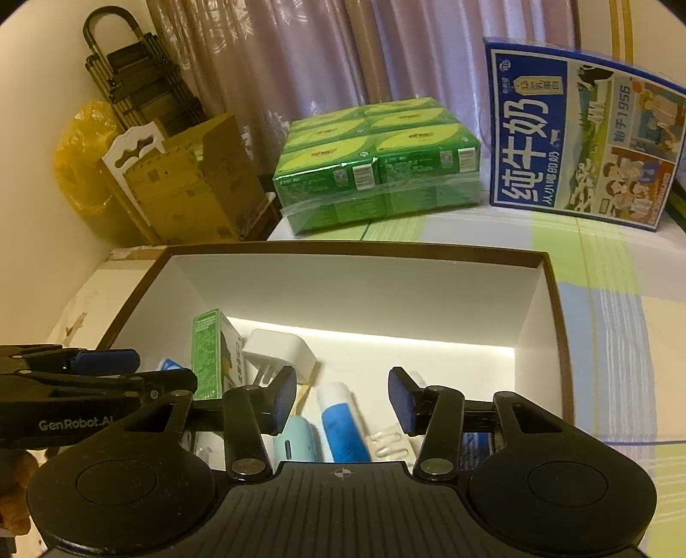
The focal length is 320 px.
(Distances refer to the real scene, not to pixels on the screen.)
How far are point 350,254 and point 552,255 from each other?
0.847 feet

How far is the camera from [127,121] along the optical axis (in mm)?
1059

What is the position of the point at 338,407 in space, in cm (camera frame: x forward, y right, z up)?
(24.4, -0.5, -8.8)

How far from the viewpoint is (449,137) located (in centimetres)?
35.7

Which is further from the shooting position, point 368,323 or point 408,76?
point 408,76

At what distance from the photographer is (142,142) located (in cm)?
102.1

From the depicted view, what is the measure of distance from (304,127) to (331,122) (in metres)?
0.047

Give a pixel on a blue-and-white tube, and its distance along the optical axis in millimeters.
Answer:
(343,429), 226 millimeters

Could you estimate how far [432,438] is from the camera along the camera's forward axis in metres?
0.068

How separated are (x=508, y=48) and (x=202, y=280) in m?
0.415

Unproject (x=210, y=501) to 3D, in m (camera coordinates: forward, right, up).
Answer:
(0.045, -0.024, -0.036)

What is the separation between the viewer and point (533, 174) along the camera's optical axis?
1.100 ft

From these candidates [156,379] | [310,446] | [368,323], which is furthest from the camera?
[368,323]

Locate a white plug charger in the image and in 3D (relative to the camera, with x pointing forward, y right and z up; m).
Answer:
[279,352], at (0.261, -0.054, -0.046)

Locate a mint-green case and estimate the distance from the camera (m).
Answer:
(296, 442), 0.225 m

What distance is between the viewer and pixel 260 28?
1.009 m

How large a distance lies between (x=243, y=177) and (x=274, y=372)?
3.169 feet

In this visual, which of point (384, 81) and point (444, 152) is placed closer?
point (444, 152)

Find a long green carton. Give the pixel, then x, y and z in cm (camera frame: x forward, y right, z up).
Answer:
[210,356], at (26.4, -11.8, -5.3)

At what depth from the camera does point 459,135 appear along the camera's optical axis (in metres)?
0.357

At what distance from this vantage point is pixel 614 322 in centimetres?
24.5

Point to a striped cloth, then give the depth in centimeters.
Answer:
[600,344], 23.8 centimeters
